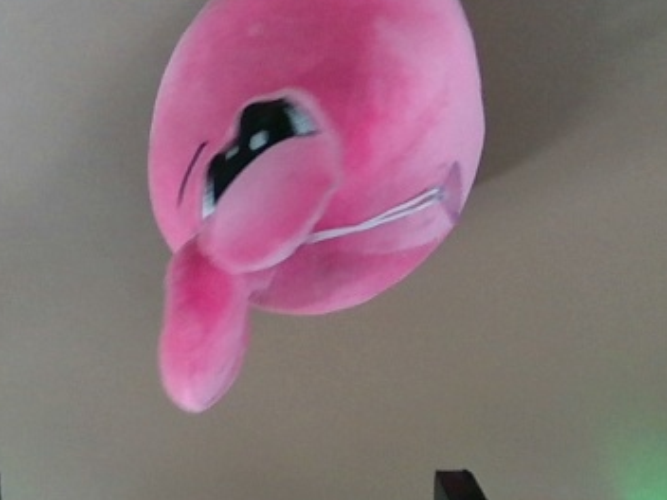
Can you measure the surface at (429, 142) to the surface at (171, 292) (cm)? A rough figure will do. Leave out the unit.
11
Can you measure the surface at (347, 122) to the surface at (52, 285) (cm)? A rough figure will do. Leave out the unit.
35
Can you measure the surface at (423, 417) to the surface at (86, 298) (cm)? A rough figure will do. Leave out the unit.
27
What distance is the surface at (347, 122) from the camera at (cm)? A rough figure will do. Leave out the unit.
26
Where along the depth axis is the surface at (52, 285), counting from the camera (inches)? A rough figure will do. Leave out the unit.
21
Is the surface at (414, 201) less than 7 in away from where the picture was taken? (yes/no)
no
